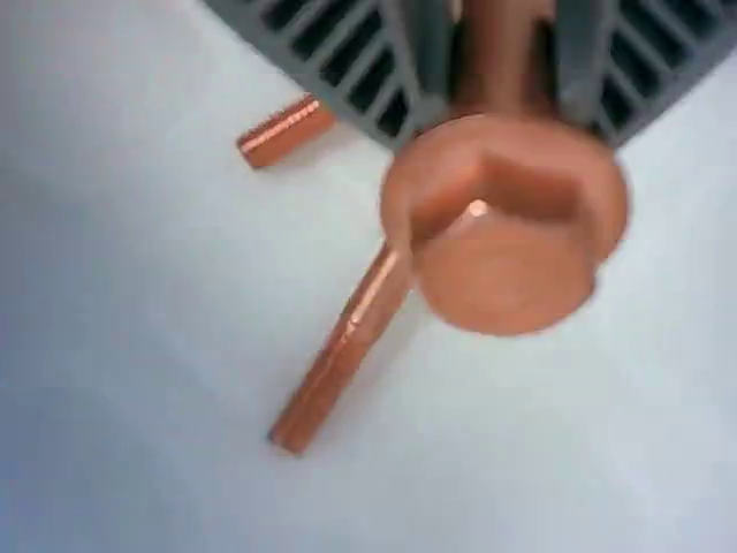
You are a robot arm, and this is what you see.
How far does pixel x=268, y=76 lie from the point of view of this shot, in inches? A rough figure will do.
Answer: 9
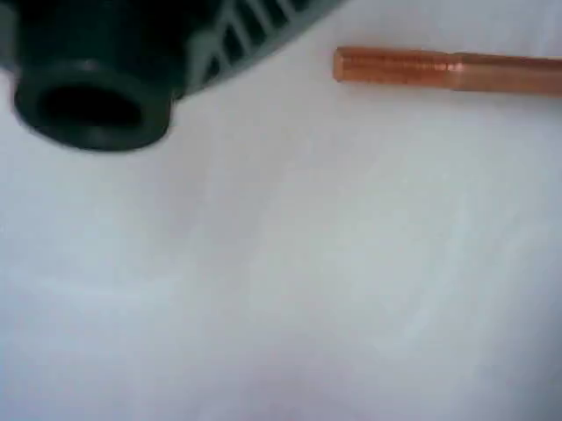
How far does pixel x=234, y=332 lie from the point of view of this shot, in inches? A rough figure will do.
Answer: 8
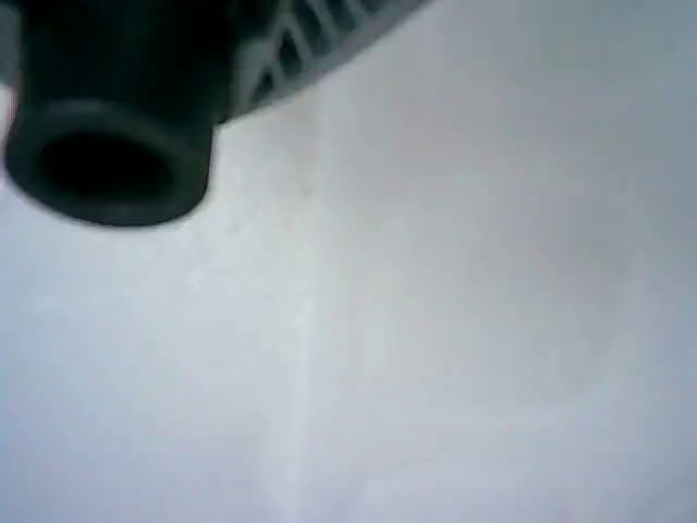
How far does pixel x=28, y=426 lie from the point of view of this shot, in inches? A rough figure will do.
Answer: 7
